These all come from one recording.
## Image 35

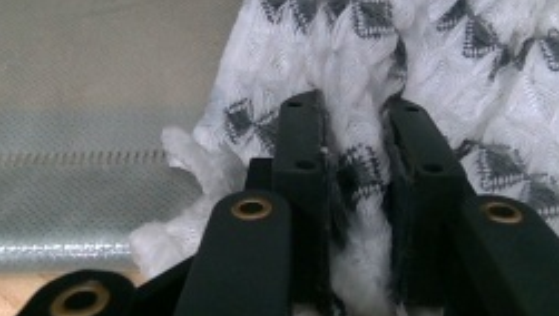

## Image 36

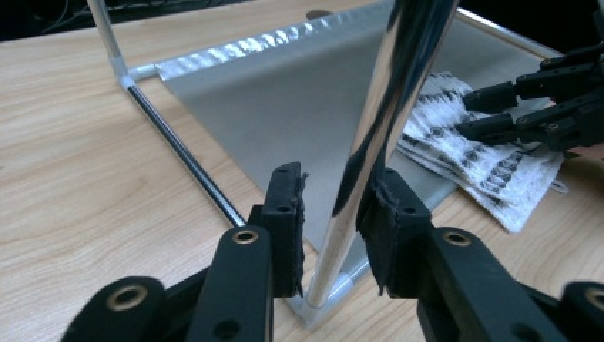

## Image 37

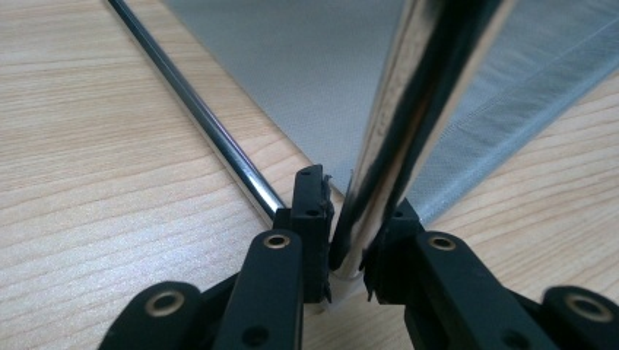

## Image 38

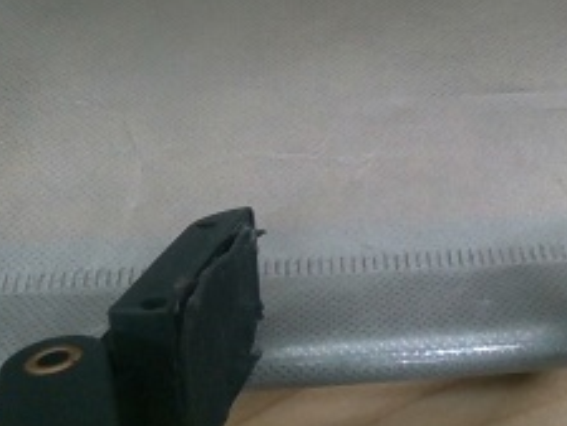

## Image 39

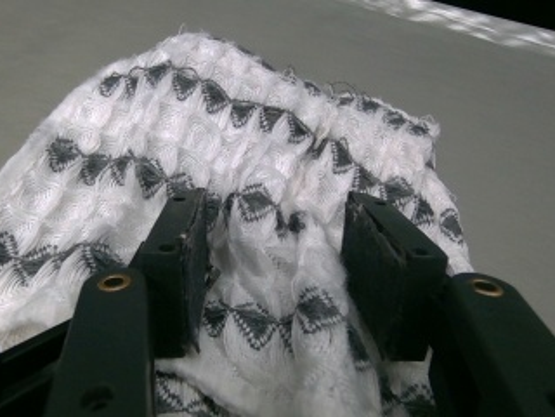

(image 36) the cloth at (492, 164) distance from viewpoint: 0.25m
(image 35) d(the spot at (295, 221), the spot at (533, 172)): 0.05m
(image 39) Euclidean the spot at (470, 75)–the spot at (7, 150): 0.58m
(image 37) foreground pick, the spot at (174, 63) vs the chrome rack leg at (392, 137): the chrome rack leg at (392, 137)
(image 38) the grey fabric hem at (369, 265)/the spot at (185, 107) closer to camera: the grey fabric hem at (369, 265)
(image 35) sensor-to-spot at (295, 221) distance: 0.07m
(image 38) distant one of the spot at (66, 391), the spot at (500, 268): the spot at (500, 268)
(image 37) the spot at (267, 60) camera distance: 0.18m
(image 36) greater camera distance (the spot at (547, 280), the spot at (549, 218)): the spot at (549, 218)
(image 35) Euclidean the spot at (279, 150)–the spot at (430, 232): 0.03m
